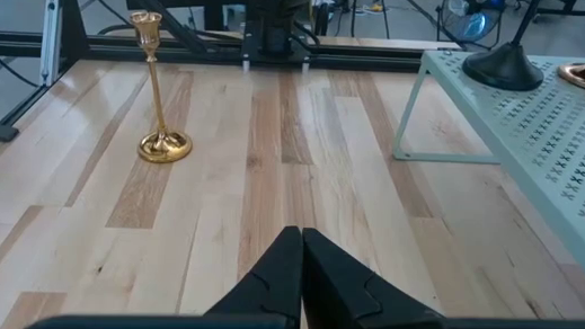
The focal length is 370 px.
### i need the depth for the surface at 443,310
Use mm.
Estimated at 311 mm.

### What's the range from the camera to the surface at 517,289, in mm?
Maybe 335 mm.

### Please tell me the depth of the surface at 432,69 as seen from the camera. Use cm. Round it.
39 cm from the camera.

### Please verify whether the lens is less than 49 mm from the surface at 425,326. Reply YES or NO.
YES

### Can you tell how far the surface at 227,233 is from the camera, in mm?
Roughly 355 mm.

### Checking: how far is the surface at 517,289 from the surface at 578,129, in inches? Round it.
Best guess: 6 in.

